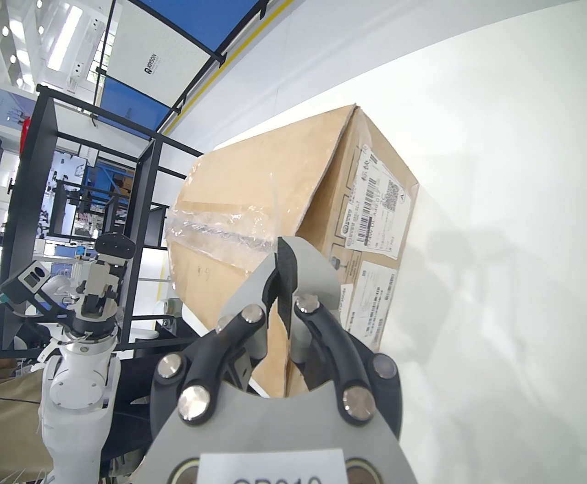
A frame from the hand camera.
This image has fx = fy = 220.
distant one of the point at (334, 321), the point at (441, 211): The point at (441, 211).
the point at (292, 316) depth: 3.4 inches.
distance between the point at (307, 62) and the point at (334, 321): 75.1 inches.
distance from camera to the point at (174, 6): 73.3 inches.
